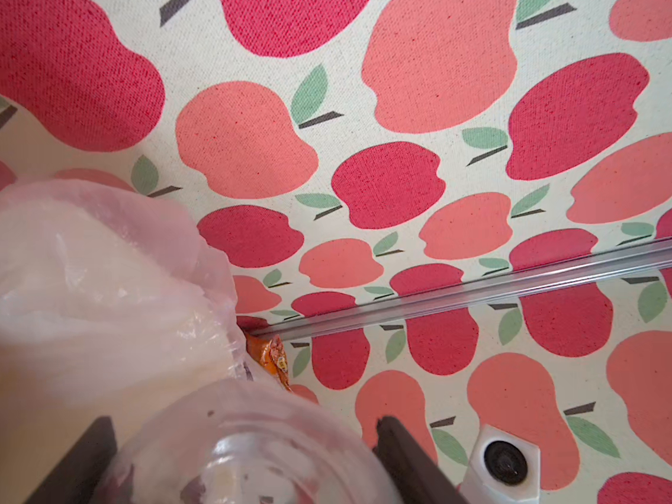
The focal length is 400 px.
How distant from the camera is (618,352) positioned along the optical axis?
762 mm

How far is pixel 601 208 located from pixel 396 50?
0.470 metres

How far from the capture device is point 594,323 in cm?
78.4

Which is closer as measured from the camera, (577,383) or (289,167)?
(289,167)

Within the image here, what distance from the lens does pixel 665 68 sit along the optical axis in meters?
0.458

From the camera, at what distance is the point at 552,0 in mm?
353

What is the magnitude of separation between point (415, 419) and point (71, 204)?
75.5 centimetres

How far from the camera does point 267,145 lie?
41.5 cm

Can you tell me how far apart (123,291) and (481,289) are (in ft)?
2.448

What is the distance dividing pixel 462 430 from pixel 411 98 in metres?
0.580

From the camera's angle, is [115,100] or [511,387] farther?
[511,387]

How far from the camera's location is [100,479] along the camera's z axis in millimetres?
77

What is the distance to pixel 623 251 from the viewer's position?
0.792 m

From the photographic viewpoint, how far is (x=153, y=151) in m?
0.379

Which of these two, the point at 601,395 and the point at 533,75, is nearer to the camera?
the point at 533,75

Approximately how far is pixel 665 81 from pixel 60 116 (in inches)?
23.71

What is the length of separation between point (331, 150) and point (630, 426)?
2.002ft

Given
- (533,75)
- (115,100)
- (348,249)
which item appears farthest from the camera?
(348,249)

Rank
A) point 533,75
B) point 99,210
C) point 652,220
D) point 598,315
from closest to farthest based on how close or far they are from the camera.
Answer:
point 99,210 → point 533,75 → point 652,220 → point 598,315

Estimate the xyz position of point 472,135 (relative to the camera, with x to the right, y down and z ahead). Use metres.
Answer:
(0.147, -0.125, 0.482)

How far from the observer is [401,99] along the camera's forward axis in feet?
1.336

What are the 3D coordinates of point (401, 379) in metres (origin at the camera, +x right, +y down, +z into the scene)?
(0.112, 0.223, 0.837)

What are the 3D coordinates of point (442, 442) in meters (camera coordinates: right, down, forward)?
(0.170, 0.302, 0.782)
